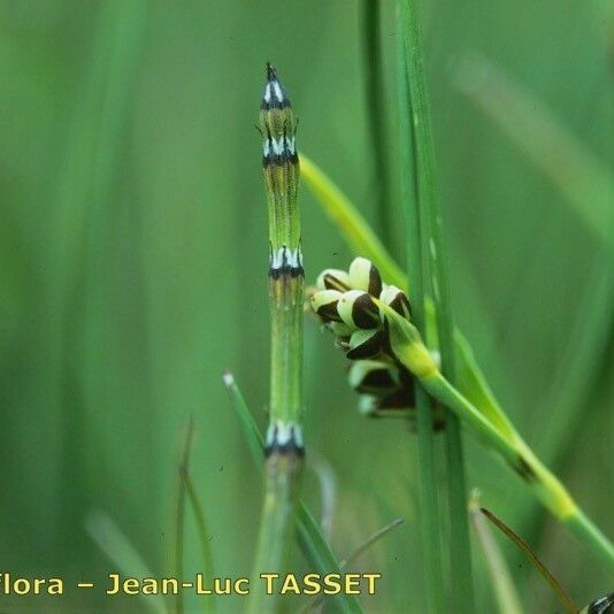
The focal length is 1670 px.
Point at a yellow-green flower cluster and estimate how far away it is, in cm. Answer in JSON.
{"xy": [366, 332], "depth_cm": 13.5}
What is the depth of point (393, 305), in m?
0.14
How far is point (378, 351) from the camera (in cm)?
13.7
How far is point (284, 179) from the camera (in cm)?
12.7
